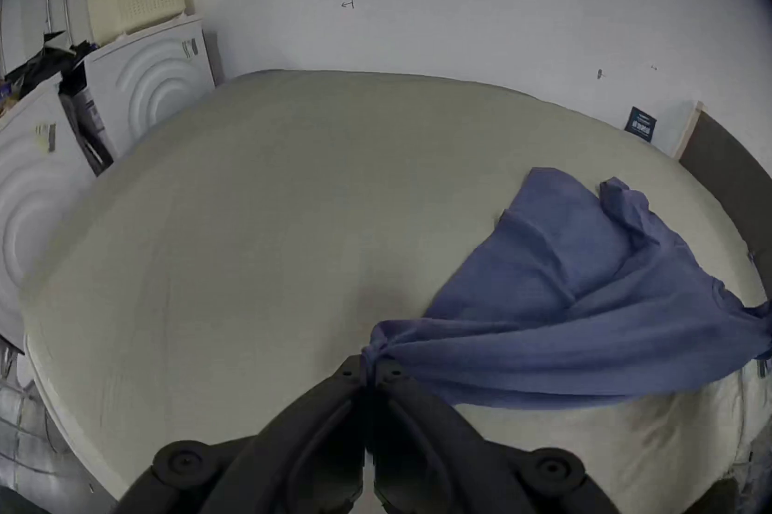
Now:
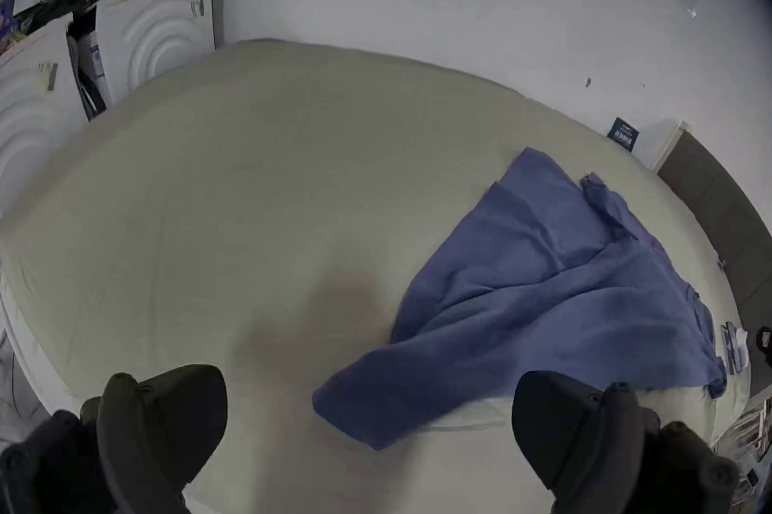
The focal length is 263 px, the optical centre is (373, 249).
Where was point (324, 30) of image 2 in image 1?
[323, 54]
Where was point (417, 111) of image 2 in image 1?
[424, 142]
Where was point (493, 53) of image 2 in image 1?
[498, 56]
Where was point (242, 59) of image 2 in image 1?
[242, 98]
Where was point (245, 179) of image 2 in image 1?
[245, 254]
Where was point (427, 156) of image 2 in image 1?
[437, 202]
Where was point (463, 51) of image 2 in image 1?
[468, 58]
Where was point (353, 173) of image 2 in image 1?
[356, 237]
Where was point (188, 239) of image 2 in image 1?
[196, 327]
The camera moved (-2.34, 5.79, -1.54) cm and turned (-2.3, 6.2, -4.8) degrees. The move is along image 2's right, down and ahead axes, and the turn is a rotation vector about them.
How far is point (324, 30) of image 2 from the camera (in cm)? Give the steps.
Same point in image 1: (323, 54)
Lens distortion: too large to triangulate
Estimated depth ~ 79.5 cm
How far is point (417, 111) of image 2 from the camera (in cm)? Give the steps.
Same point in image 1: (424, 142)
Lens distortion: too large to triangulate
Estimated depth ~ 42.5 cm
